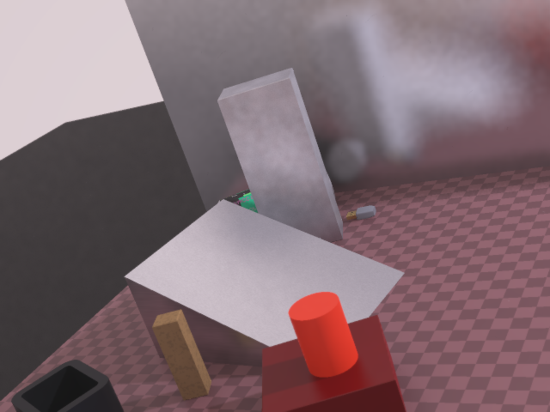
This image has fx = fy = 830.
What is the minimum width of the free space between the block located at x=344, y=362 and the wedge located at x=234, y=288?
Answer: roughly 6 mm
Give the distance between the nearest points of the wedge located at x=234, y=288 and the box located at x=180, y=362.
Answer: roughly 26 mm
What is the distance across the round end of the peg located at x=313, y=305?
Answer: roughly 37 mm
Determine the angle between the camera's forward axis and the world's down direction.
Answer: roughly 71 deg
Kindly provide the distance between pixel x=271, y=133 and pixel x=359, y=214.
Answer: roughly 146 mm
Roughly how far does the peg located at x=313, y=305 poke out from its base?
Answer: roughly 48 mm
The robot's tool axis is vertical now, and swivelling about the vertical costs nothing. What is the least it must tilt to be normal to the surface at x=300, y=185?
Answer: roughly 90 deg
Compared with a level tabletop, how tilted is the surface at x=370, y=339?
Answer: roughly 0 deg
